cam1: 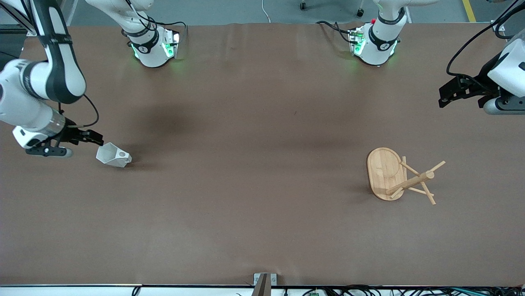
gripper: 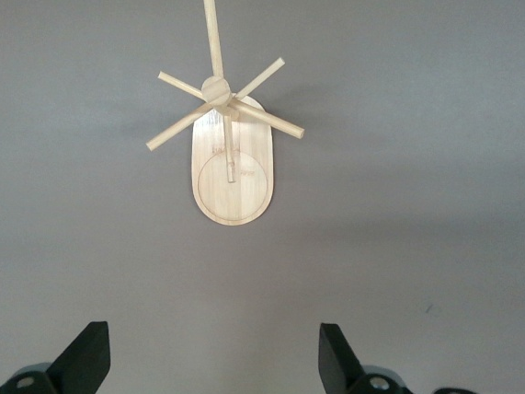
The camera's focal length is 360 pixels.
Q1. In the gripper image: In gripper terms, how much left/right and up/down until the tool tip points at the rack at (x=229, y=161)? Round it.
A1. 0 inches right and 4 inches up

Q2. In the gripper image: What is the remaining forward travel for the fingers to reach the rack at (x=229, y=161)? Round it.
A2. approximately 11 inches

